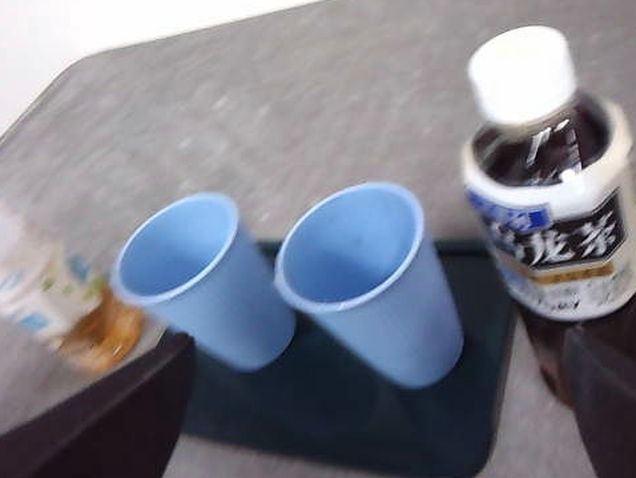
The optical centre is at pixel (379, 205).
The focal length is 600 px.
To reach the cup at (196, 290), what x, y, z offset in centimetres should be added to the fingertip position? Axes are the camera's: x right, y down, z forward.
(-10.5, 1.9, 21.8)
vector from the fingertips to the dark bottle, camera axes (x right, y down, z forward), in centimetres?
(5.5, -4.1, 7.6)
